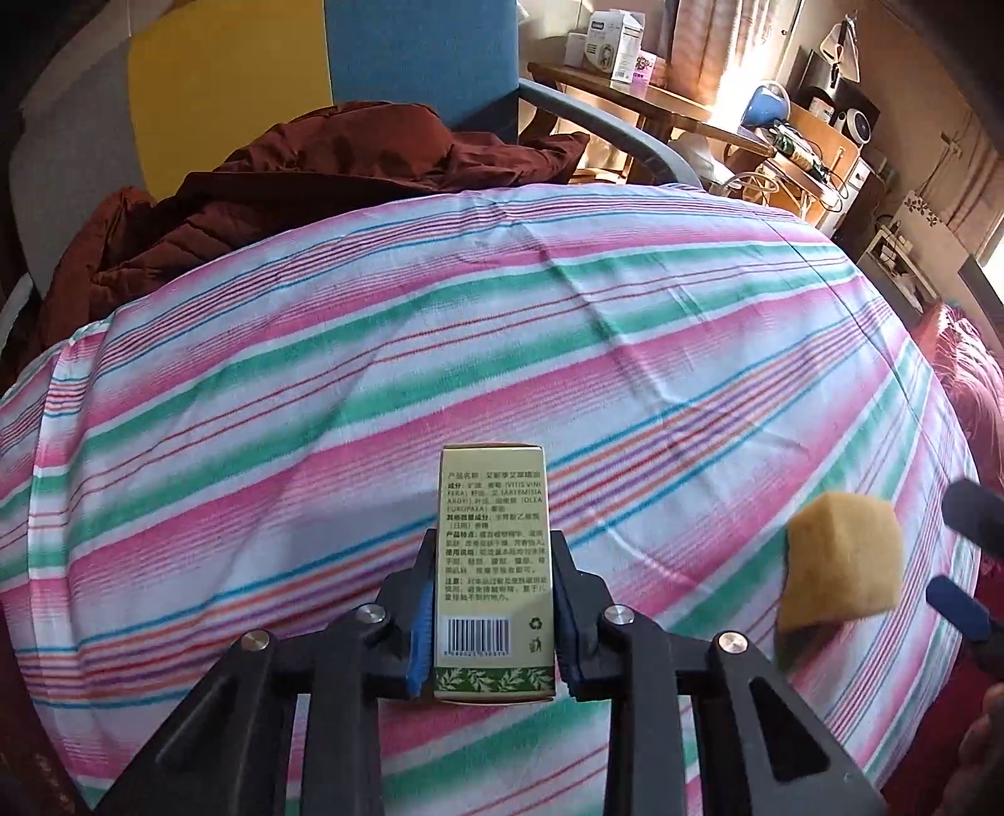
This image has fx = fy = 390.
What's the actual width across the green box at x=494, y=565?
2.8 cm

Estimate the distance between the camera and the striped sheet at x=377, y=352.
Its depth is about 16.2 cm.

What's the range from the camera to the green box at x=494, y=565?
9.0 cm, roughly.

